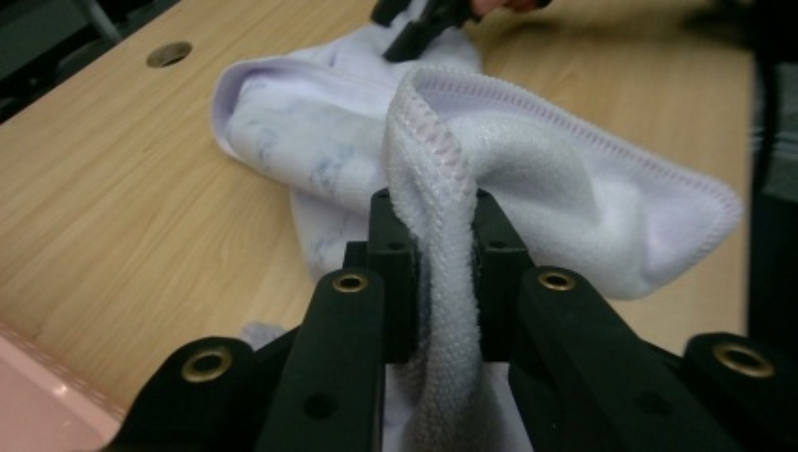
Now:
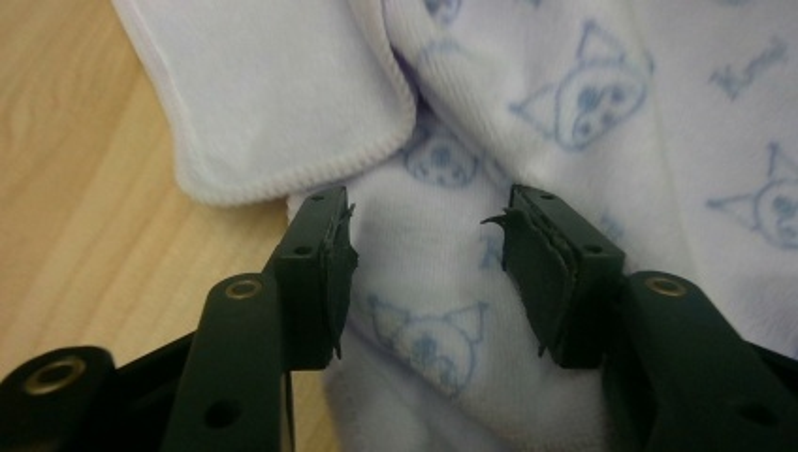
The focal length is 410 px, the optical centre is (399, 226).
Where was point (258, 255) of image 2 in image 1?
hidden
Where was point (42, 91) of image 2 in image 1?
[234, 239]
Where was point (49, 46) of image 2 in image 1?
[237, 218]
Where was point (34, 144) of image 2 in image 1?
[232, 264]
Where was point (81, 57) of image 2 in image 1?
[253, 222]
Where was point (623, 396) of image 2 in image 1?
on the gripper
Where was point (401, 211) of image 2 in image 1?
hidden
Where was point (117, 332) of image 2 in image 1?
hidden
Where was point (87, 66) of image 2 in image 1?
[256, 226]
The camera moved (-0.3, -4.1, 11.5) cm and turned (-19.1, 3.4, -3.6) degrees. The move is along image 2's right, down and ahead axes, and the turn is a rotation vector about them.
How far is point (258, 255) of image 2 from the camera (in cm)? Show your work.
In image 1: hidden, so can't triangulate
Estimated depth ~ 11.5 cm
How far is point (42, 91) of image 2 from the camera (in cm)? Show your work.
In image 1: (234, 239)
Lens distortion: small
With the camera's turn undone = (234, 239) rotated by (19.1, -3.4, 3.6) degrees = (199, 84)
Parallax in x = 199 - 42 = 157 px
Pixels from centre = 199 - 399 = -200 px
Depth = (focal length * move right - pixels from centre * move ahead) / parallax = (410 * (-0.3) - (-200) * 11.5) / 157 = (-123 - (-2300)) / 157 = 2177 / 157 = 13.9 cm
